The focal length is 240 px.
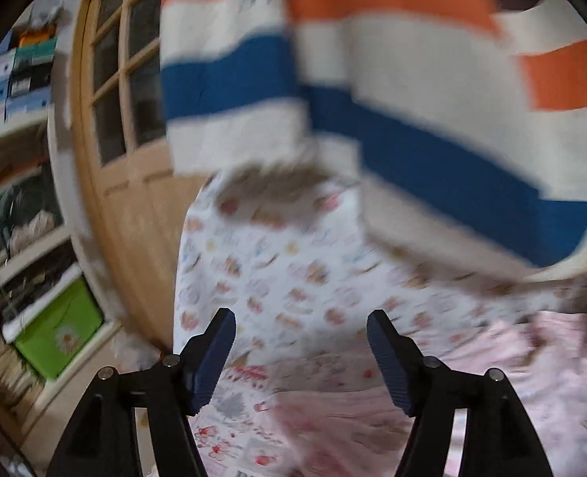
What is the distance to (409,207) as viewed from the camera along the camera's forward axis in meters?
0.165

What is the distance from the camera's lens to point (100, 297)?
2.370 ft

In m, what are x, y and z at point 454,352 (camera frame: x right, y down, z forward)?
(0.169, 0.118, 0.193)

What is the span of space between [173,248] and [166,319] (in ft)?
1.207

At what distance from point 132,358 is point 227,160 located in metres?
0.968

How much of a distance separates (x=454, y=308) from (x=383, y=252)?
126mm

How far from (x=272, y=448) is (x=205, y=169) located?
0.245 meters

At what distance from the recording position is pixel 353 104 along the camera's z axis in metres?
0.165

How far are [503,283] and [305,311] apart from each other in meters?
0.284

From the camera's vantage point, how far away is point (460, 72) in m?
0.094

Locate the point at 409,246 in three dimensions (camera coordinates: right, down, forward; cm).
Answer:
(9.4, 0.6, 18.0)

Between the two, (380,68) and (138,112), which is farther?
(138,112)

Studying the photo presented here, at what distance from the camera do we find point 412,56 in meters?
0.106

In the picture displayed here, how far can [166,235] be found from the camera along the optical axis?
64.5 centimetres

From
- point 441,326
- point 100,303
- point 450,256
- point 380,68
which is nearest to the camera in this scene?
point 380,68

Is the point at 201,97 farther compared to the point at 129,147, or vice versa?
the point at 129,147

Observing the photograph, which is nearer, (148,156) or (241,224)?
(241,224)

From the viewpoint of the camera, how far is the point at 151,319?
2.920ft

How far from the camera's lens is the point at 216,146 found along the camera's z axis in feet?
0.606

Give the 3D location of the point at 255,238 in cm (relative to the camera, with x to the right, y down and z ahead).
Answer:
(-4.9, 0.0, 31.5)

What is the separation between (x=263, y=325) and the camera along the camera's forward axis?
1.264ft

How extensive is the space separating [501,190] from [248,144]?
189mm

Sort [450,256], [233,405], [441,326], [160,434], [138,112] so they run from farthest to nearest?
[138,112], [441,326], [233,405], [450,256], [160,434]
